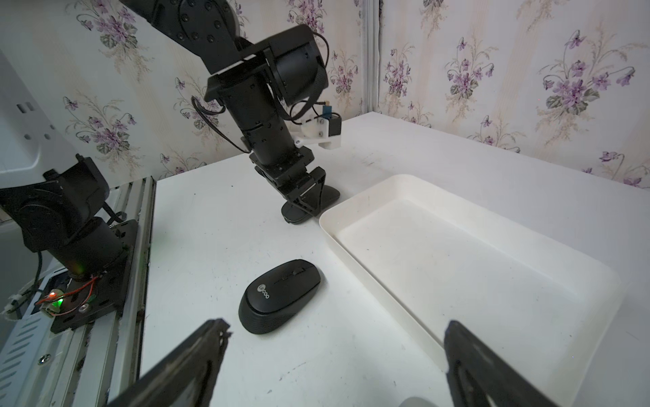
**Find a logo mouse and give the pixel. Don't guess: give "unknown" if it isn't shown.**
[281, 296]

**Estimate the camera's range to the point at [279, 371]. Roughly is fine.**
8 inches

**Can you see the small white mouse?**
no

